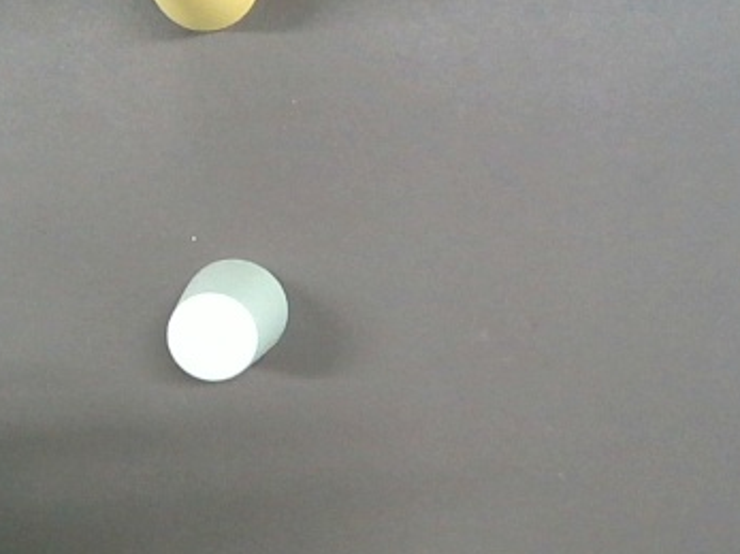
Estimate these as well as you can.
1. Range to the spot at (x=472, y=390) in cm?
59
2. dist the spot at (x=472, y=388) to the spot at (x=231, y=212) in cm?
21
3. Where in the image do you see the green cup, and how far from the camera (in cm)?
(x=227, y=322), 49 cm
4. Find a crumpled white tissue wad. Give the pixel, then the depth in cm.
Not in this picture
